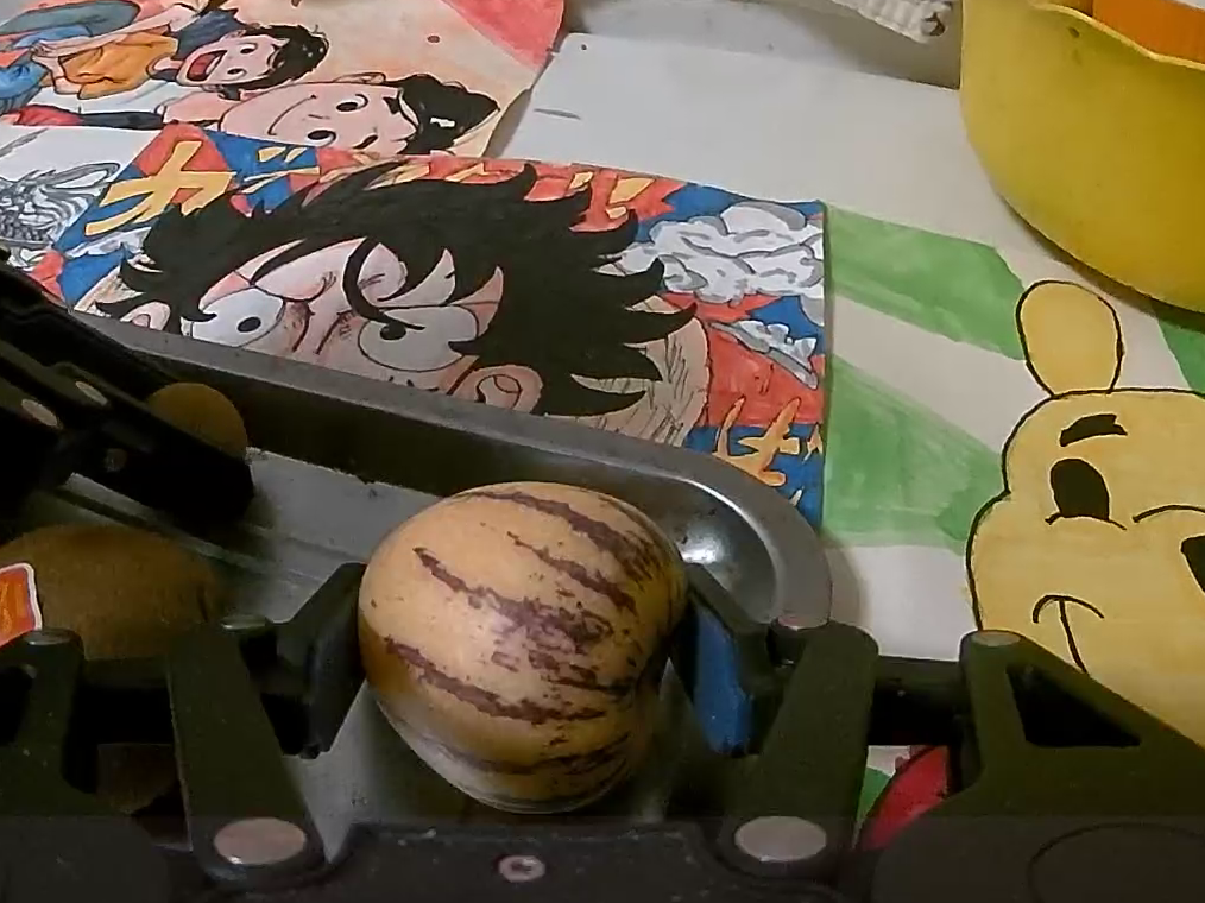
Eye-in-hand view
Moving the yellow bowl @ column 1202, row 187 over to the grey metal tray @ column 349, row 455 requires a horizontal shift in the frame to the left.
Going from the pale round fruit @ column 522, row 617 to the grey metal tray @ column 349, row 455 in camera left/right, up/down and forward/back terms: 41 millimetres to the left, 11 millimetres up and 99 millimetres forward.
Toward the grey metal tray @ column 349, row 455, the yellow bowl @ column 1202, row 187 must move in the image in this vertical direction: down.
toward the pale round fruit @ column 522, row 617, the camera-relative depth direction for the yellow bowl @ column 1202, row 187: closer
